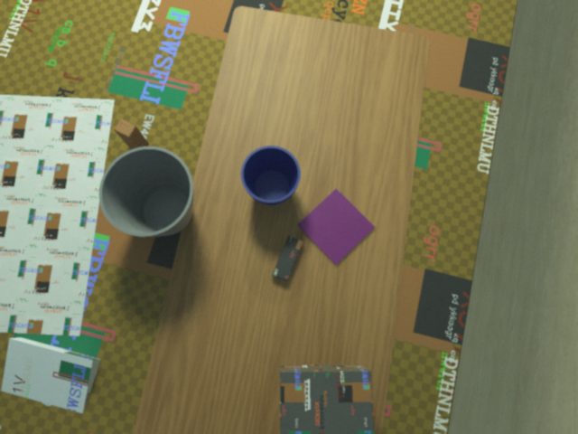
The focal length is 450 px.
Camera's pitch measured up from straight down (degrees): 13 degrees
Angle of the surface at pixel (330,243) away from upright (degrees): 90 degrees
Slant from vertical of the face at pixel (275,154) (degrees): 9 degrees
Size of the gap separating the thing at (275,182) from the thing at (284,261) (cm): 3.9 centimeters
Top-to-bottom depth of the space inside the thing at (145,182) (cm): 8.5 centimeters
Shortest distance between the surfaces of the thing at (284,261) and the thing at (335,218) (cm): 1.0 centimeters
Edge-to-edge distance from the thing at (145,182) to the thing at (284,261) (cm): 11.3 centimeters
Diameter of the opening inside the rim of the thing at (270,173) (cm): 6.1 centimeters
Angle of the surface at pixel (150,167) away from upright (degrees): 12 degrees
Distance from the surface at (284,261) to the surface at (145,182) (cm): 18.8 centimeters
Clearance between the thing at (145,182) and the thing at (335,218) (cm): 12.5 centimeters
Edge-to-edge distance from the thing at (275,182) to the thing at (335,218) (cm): 3.1 centimeters
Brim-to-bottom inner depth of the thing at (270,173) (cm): 4.9 centimeters
